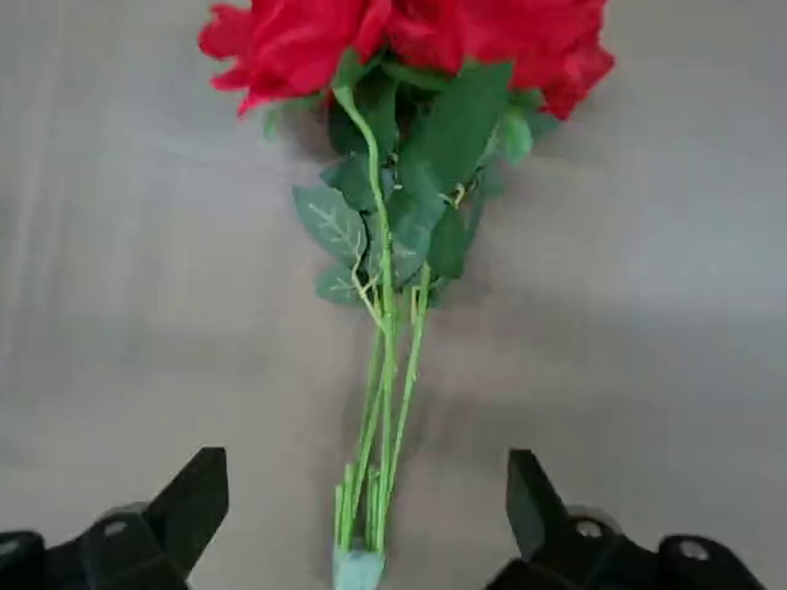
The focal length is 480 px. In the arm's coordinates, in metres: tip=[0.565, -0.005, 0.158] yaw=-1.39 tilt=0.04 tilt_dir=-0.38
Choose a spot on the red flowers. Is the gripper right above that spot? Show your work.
Red flowers: at (400, 184)
Spot straight below the gripper: (381, 363)
Gap right in the picture ≈ 0.011 m
Gap up in the picture ≈ 0.102 m
Picture right, in the arm's axes = (cos(yaw), sin(yaw)) = (cos(-1.39), sin(-1.39)) = (0.180, -0.984)
Picture up, in the arm's axes = (-sin(yaw), cos(yaw)) = (0.984, 0.180)
Move = gap right * picture right + gap up * picture up = 0.011 * (0.180, -0.984) + 0.102 * (0.984, 0.180) = (0.102, 0.008) m
New position = tip + move = (0.565, -0.005) + (0.102, 0.008) = (0.667, 0.003) m
Distance to move = sqrt(0.102^2 + 0.008^2) = 0.102 m
Lined up (within 0.02 m)? 0.102 >= 0.02, so no
